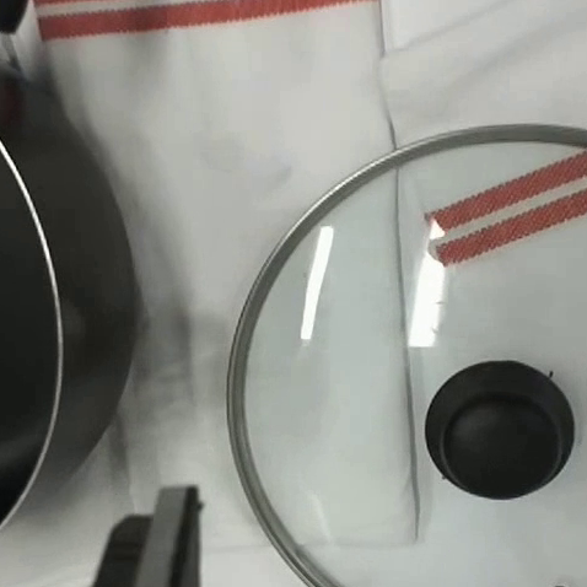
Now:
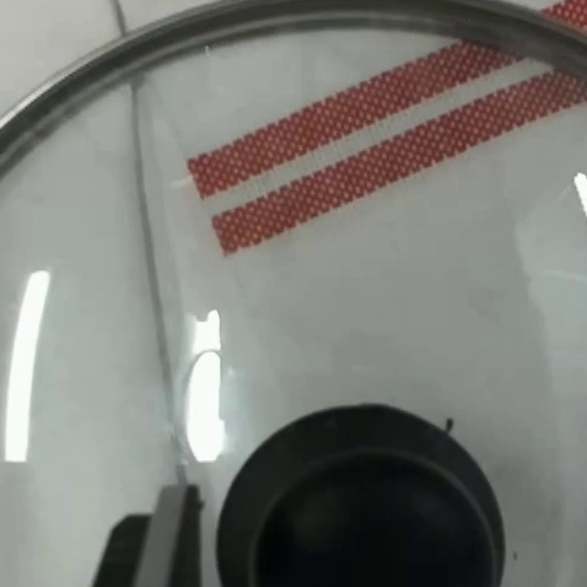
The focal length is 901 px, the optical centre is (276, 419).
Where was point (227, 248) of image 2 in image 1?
[444, 263]
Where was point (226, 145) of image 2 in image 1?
[446, 206]
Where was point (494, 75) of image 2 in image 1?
out of view
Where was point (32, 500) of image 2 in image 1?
[328, 392]
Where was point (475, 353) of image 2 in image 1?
[578, 329]
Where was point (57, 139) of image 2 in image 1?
[353, 200]
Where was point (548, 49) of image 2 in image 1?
out of view
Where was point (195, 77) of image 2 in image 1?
[432, 168]
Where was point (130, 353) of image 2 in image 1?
[385, 317]
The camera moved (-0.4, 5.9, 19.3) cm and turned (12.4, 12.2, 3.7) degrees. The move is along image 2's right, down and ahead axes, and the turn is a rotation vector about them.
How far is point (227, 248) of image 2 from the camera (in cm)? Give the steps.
Match in image 1: (444, 263)
Lens distortion: small
Corrected for the turn = (444, 263) rotated by (-12.4, -12.2, -3.7) degrees = (245, 457)
Disparity in y = 457 − 248 = 209 px
Pixels from centre = 457 − 419 = 38 px
Depth = (focal length × move down − pixels from centre × move ahead) ÷ disparity = (901 × 5.9 − 38 × 19.3) ÷ 209 = (5315.9 − 733.4) ÷ 209 = 4582.5 ÷ 209 = 21.9 cm
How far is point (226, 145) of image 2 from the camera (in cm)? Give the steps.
Match in image 1: (446, 206)
Lens distortion: small
Corrected for the turn = (446, 206) rotated by (-12.4, -12.2, -3.7) degrees = (242, 403)
Disparity in y = 403 − 145 = 258 px
Pixels from centre = 403 − 419 = -16 px
Depth = (focal length × move down − pixels from centre × move ahead) ÷ disparity = (901 × 5.9 − (-16) × 19.3) ÷ 258 = (5315.9 − (-308.8)) ÷ 258 = 5624.7 ÷ 258 = 21.8 cm
